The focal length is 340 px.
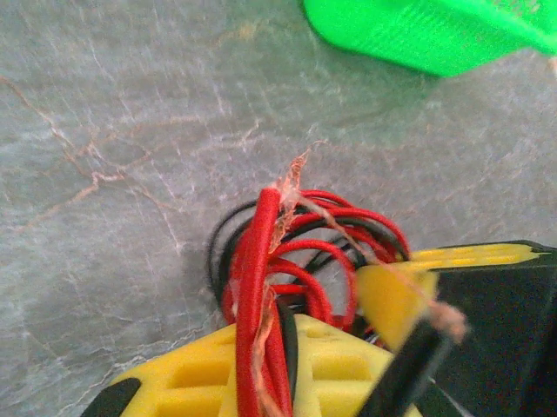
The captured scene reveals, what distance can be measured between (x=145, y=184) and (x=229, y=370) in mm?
134

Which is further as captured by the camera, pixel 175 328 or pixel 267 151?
pixel 267 151

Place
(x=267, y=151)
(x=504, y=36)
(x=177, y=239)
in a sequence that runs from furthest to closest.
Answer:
1. (x=504, y=36)
2. (x=267, y=151)
3. (x=177, y=239)

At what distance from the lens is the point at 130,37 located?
199 millimetres

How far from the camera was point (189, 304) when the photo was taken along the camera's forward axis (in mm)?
177

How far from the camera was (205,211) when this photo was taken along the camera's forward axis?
194 millimetres

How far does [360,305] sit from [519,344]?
0.06 m

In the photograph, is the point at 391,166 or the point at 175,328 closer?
the point at 175,328

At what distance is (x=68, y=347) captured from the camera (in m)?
0.15

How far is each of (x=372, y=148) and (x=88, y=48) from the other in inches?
8.16

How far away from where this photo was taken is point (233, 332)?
80mm

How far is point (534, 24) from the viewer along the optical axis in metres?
0.32

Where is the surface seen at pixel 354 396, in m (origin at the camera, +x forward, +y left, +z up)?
(0.058, -0.014, -0.032)

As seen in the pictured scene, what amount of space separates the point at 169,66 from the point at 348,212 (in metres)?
0.14

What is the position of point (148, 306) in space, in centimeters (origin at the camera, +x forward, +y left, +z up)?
(16.7, 6.2, -4.8)

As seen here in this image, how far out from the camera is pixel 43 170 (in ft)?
0.53

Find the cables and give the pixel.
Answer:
[305,234]

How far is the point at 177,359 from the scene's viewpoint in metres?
0.07
